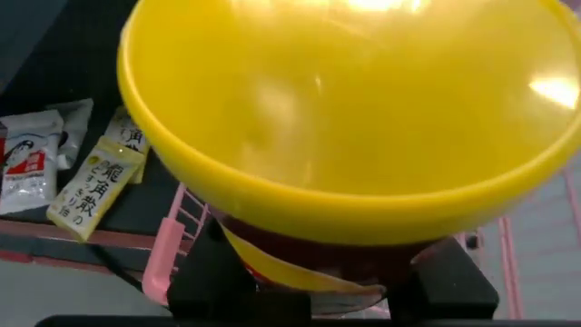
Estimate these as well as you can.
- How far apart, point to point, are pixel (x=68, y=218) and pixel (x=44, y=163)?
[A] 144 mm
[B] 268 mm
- A
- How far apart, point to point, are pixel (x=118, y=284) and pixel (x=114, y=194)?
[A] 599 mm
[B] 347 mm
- A
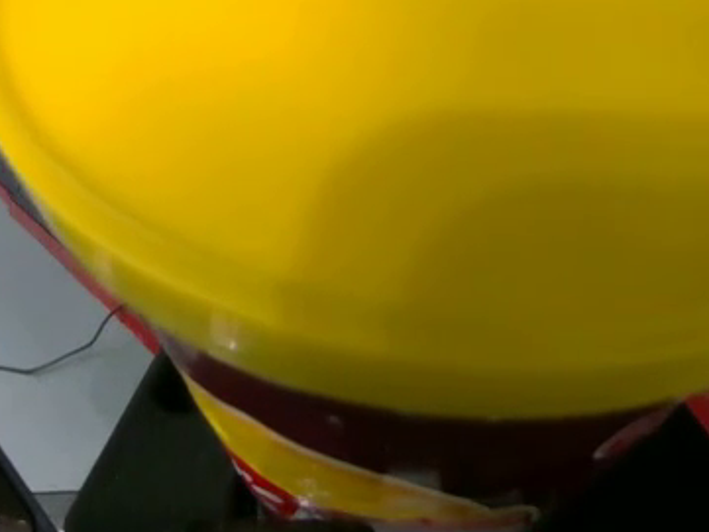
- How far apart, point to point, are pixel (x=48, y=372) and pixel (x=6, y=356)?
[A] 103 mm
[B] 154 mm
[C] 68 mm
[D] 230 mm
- A
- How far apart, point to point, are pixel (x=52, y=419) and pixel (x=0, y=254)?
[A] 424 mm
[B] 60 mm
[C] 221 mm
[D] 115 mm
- A
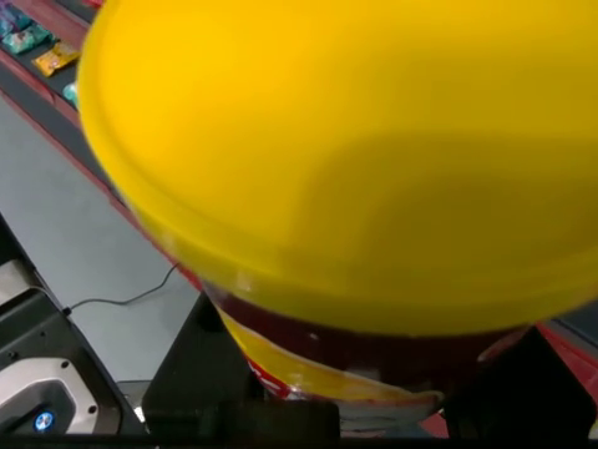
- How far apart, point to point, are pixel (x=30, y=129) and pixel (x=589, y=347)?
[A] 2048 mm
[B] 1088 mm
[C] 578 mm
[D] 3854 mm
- A
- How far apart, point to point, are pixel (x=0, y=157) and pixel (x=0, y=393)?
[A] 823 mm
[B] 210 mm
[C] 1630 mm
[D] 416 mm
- C
